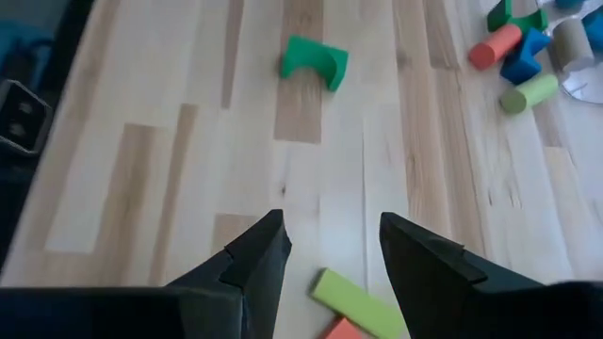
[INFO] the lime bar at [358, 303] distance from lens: 0.242m
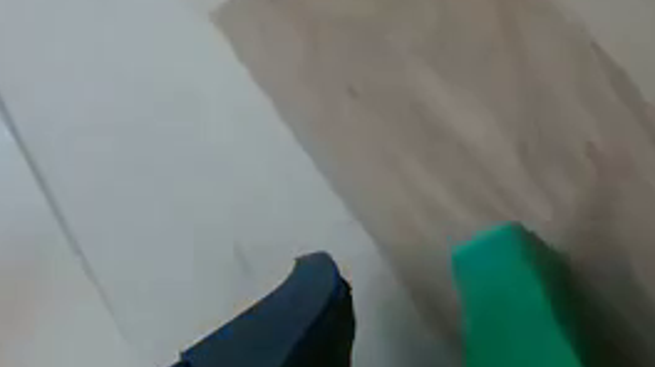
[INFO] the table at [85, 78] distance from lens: 0.153m
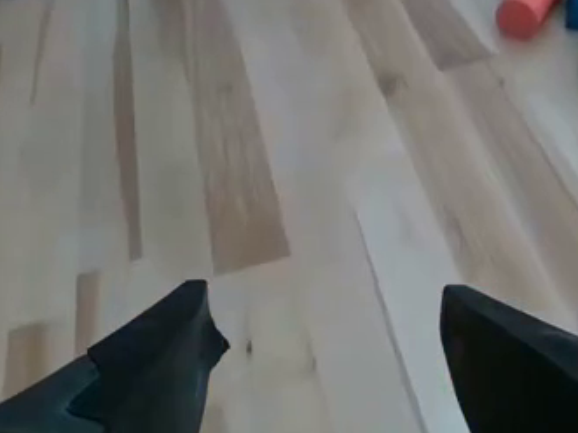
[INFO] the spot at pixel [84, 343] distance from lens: 0.323m
